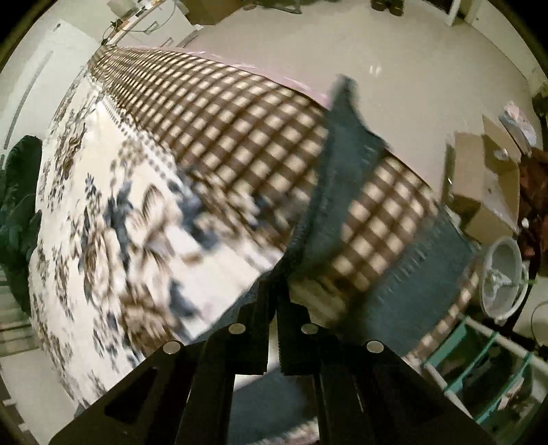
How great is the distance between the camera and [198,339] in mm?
343

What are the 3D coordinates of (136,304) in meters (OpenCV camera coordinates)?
(-0.306, 0.157, 0.381)

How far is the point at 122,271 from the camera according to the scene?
0.40m

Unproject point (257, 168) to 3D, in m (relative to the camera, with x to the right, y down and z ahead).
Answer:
(-0.026, -0.106, 0.329)

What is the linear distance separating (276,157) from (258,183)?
2.01 inches

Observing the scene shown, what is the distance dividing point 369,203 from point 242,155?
21.7cm

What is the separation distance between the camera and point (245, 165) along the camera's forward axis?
0.33m

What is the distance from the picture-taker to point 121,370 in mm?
413

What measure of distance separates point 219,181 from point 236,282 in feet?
0.56

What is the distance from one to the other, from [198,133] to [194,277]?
0.27 meters

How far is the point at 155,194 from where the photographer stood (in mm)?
377

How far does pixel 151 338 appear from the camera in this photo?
371 millimetres

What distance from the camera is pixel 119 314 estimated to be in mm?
399

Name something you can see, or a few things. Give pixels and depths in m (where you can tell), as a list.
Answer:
- teal rack (479,369)
- cover (239,137): 0.336 m
- white bucket (504,277)

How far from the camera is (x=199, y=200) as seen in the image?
35.2 cm
